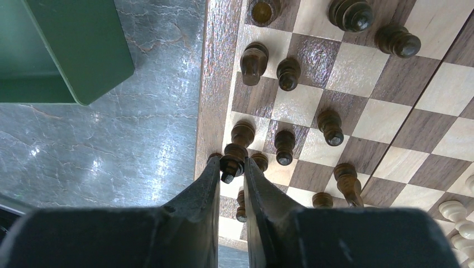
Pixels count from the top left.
Operator: How far ahead of the fingertips, along the gripper's axis, is the green tray @ (66, 61)?
Robot: Approximately 1.6 inches.
Operator: In the approach direction, what's the distance between the fingertips and the dark pawn @ (397, 43)?
Robot: Approximately 1.1 inches.
Operator: If I wanted my jaws lined up with the green tray @ (66, 61), how far would I slide sideways?
Robot: 3.8 inches left.
Operator: In order to align with the dark pawn @ (397, 43), should the arm translate left or right?
Robot: Right.
